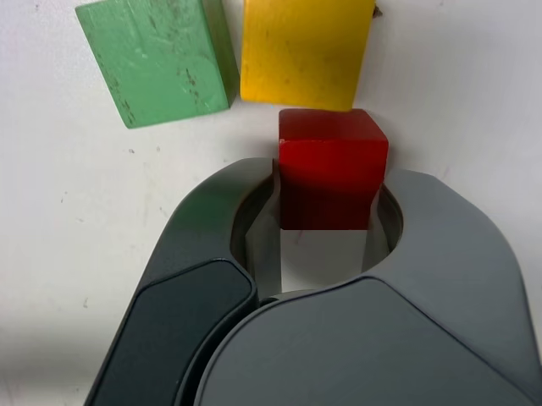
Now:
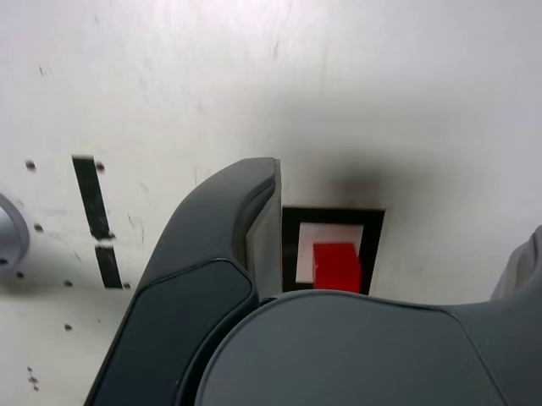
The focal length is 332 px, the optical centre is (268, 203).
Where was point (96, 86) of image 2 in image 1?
out of view
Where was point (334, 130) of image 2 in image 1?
hidden
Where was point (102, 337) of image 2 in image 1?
out of view
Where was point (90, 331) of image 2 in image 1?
out of view
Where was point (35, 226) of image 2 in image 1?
out of view
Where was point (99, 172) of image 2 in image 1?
out of view
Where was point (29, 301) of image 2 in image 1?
out of view
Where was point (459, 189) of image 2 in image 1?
out of view
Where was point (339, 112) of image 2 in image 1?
hidden
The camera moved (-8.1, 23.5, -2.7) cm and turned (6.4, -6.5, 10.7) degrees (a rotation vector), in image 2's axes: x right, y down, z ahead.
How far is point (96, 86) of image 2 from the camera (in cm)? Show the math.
In image 1: out of view, so can't triangulate
Depth ≈ 27.1 cm
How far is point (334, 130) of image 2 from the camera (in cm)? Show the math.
In image 1: hidden, so can't triangulate
Depth ≈ 28.0 cm
